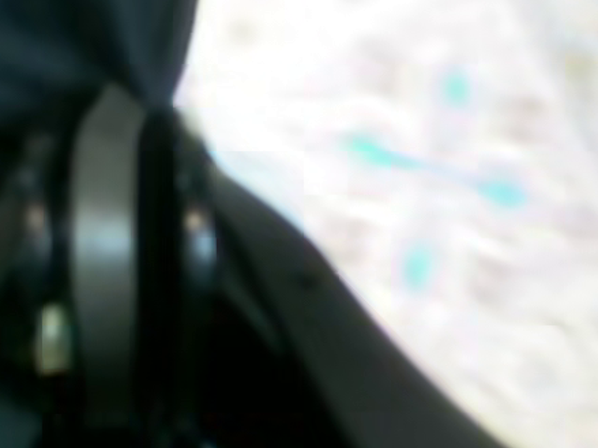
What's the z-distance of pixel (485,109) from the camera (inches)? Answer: 8.3 inches
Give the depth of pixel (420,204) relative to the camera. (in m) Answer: 0.198 meters
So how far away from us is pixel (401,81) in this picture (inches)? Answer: 7.8 inches
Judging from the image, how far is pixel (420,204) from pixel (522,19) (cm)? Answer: 6.1 centimeters
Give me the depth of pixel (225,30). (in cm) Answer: 17.6 centimeters
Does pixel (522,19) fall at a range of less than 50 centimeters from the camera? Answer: yes
